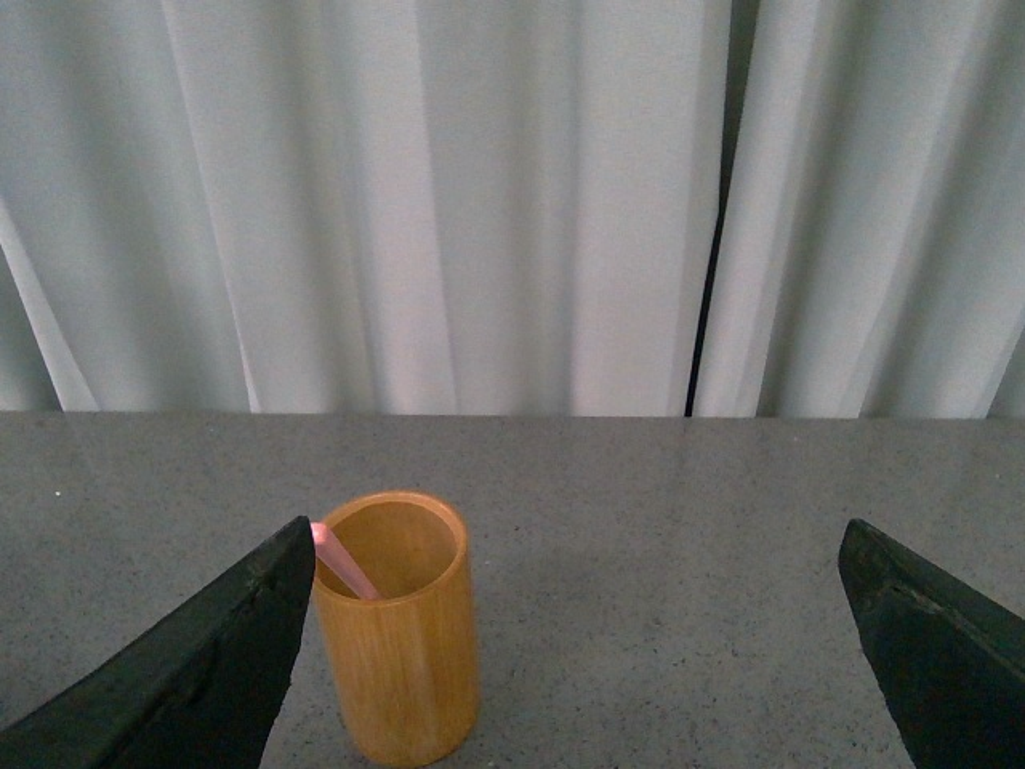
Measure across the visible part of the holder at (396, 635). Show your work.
Physical span ~ 7.3 cm
Edge pixels: (325, 635), (474, 623)
Span in the image = sqrt((474 - 325)**2 + (635 - 623)**2) = 149 px
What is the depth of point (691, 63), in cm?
47.5
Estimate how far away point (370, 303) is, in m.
0.614
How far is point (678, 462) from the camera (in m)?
0.584
